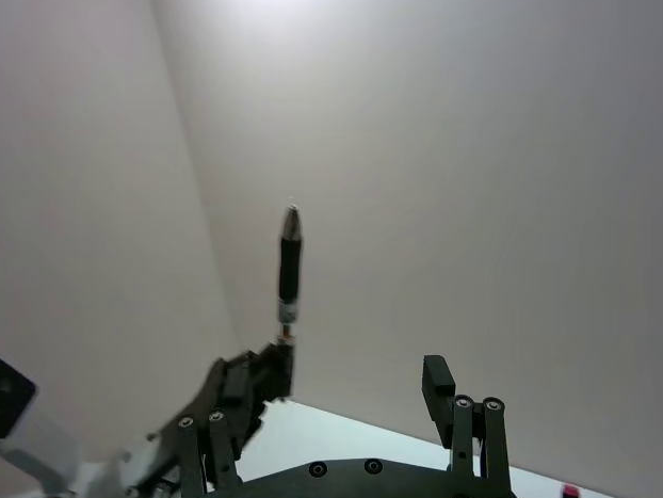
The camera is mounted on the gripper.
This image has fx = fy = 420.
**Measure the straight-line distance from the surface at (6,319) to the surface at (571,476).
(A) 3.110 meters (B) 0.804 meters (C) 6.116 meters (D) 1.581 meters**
B

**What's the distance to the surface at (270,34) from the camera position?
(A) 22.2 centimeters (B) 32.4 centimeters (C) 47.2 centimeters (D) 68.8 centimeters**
D

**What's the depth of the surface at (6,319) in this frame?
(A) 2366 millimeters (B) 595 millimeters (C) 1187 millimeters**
B

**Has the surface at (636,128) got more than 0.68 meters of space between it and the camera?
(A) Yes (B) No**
B

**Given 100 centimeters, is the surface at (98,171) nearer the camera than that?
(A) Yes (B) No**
A

